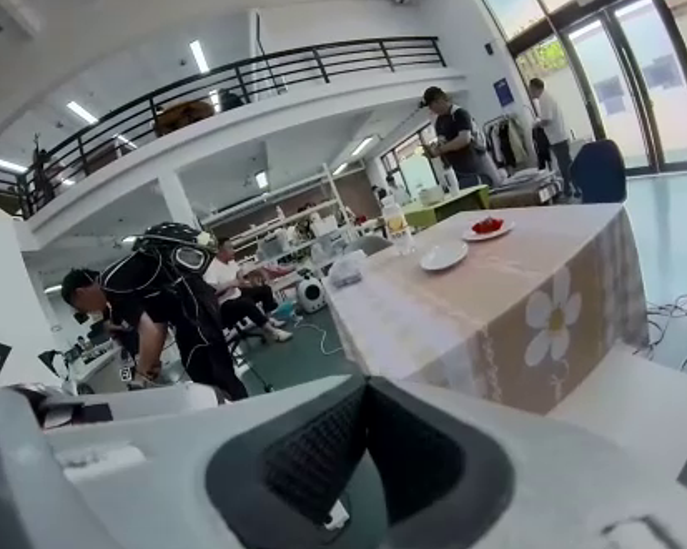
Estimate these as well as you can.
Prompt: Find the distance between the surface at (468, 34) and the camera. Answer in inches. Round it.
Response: 116 inches

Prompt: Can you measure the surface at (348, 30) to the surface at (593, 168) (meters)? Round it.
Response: 4.41 meters

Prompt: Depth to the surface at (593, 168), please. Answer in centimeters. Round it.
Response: 111 centimeters

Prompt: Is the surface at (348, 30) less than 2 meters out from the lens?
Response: no

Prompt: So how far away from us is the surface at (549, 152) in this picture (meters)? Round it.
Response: 2.62 meters

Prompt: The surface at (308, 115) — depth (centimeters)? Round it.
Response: 311 centimeters

